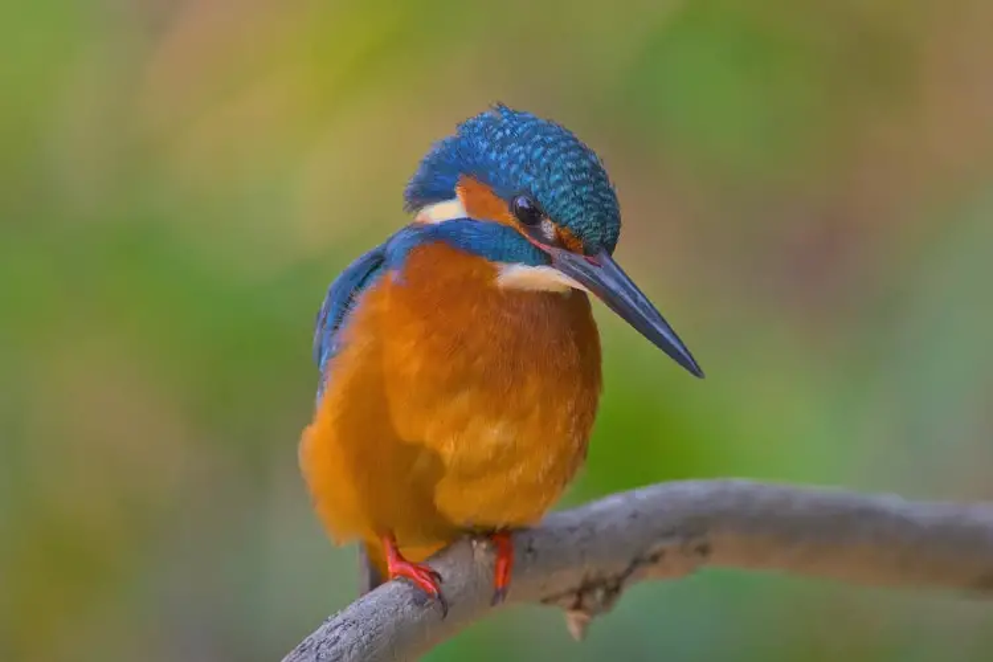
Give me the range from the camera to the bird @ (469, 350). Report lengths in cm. About 37.2 cm
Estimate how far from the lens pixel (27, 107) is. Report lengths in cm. About 50.6 cm
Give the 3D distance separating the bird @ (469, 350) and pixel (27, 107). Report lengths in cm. About 19.6 cm
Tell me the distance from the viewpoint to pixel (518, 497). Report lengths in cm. About 38.2 cm
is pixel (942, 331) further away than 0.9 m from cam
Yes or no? No
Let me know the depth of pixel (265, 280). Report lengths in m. About 0.500 m
